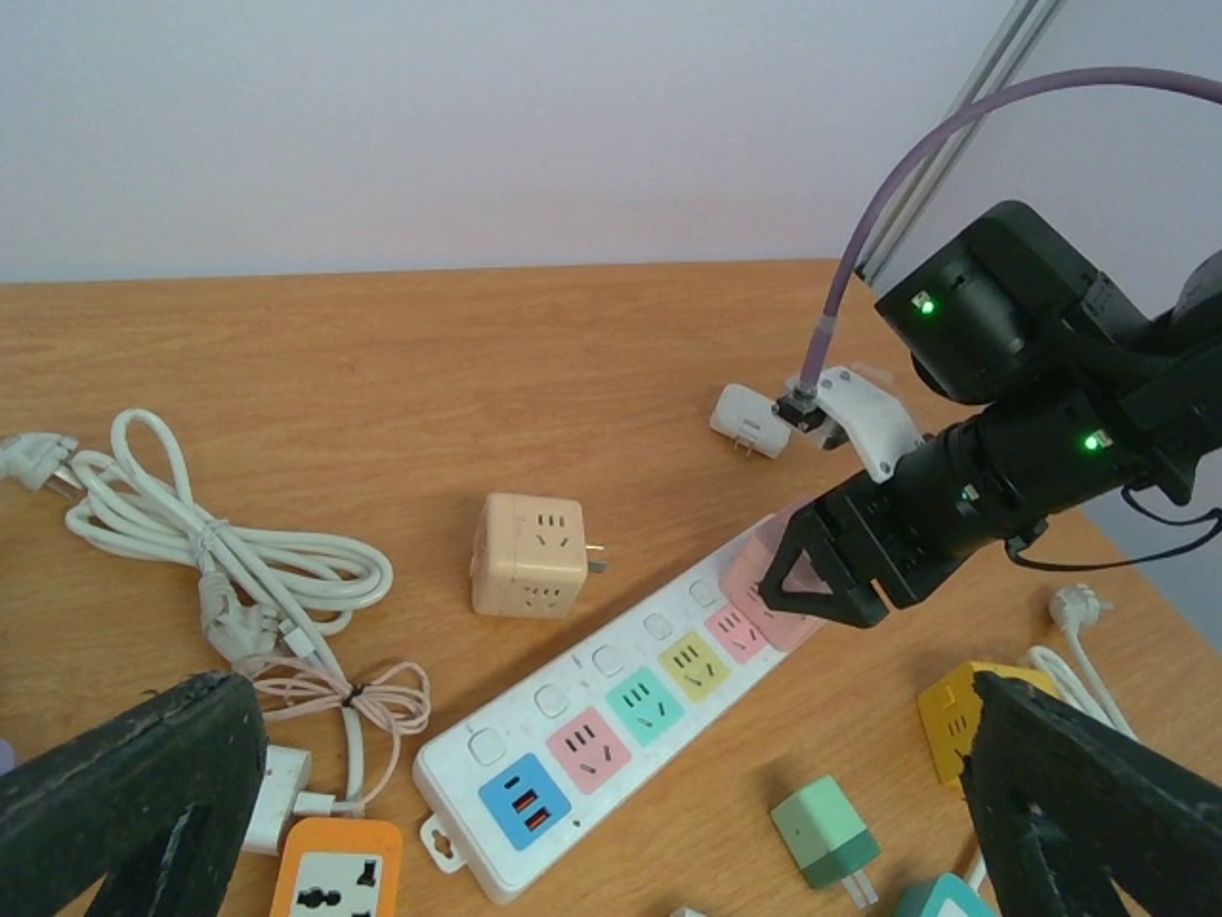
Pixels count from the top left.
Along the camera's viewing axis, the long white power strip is 359 mm out.
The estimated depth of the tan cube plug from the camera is 411 mm.
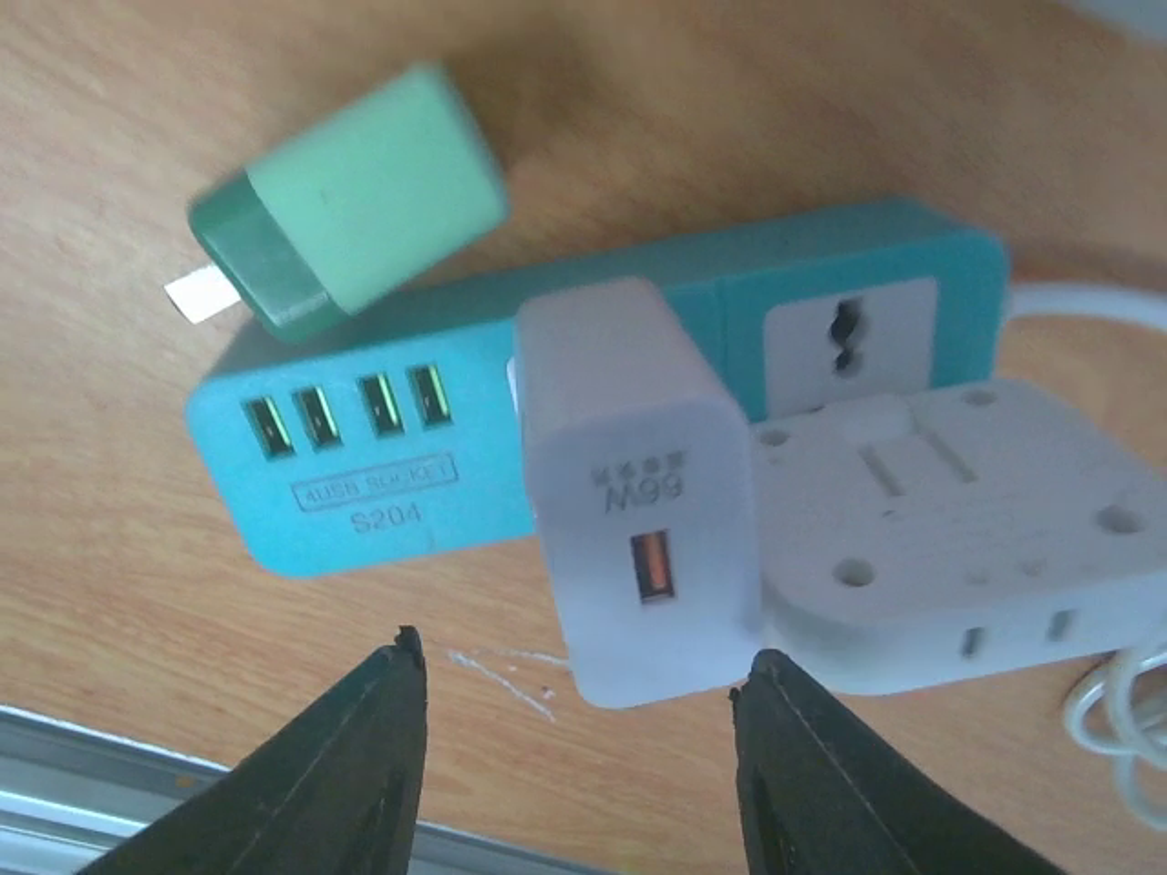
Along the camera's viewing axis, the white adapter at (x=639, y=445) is 87 mm out.
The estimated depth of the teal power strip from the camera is 139 mm.
